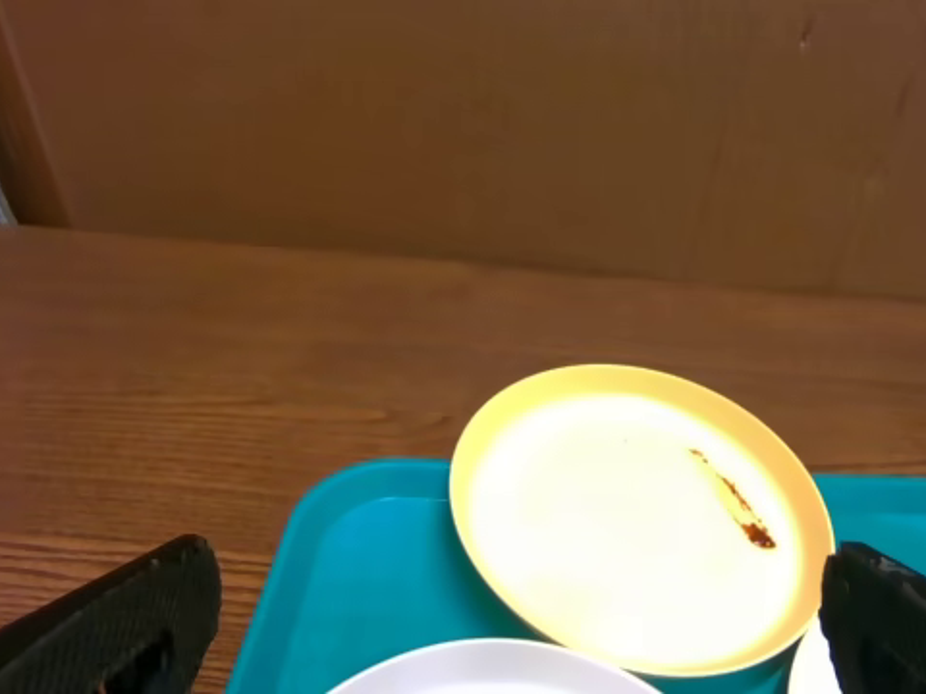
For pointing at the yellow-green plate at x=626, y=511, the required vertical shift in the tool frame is down.
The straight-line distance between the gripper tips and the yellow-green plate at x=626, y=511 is 242 mm.
